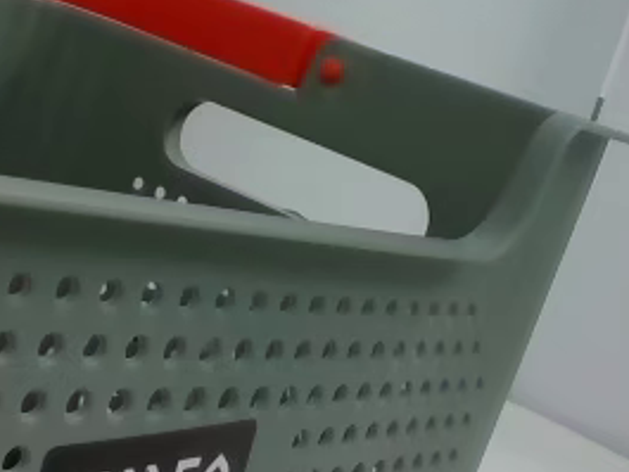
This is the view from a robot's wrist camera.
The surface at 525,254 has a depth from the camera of 37cm.
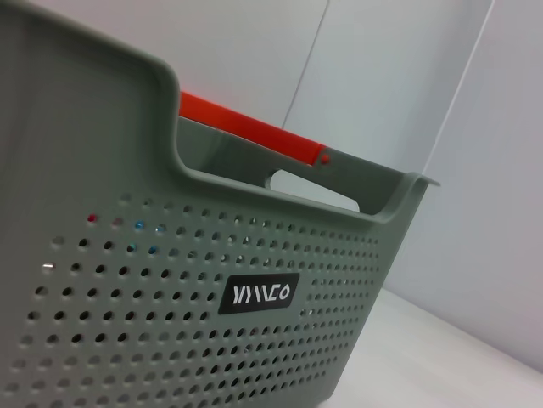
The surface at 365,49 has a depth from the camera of 68cm.
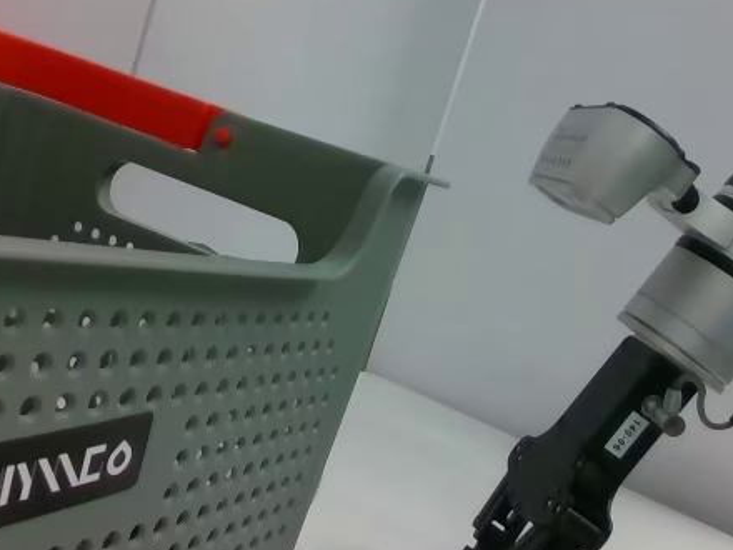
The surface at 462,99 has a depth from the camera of 90cm.
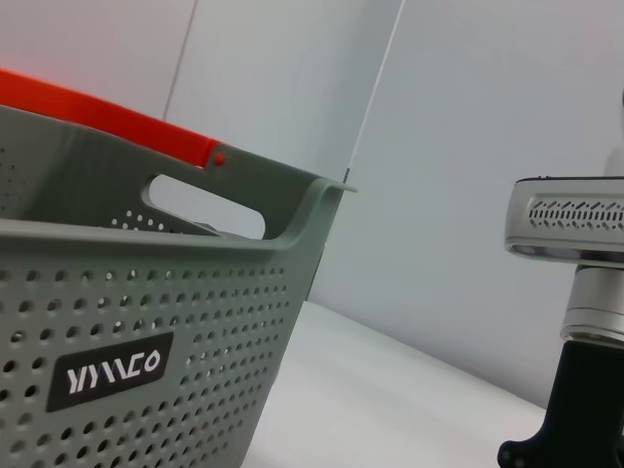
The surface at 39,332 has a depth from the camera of 20cm.
